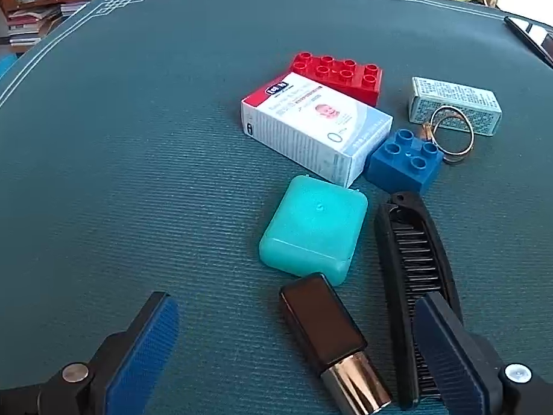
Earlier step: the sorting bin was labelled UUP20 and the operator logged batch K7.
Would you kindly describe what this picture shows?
A robot gripper is facing a dark green surface with small items on it, including toy bricks, small cartons, a teal case, a black comb, a ring-shaped metal item and a dark-capped tube.
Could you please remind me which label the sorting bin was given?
The sorting bin was labelled UUP20.
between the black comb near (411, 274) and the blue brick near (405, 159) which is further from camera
the blue brick
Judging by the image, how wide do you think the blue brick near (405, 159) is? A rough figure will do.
Close to 0.03 m.
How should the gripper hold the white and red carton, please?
Gently, without crushing it.
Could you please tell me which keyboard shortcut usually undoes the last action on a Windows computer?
Ctrl+Z
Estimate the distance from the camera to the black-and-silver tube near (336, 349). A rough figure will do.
It's 0.12 m away.
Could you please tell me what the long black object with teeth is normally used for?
It is normally used for combing hair.
